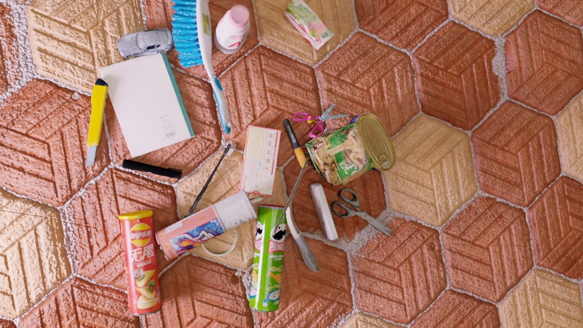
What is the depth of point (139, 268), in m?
1.014
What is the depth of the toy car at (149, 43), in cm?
107.1
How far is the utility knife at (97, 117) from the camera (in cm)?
106.2
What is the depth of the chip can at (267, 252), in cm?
110.4
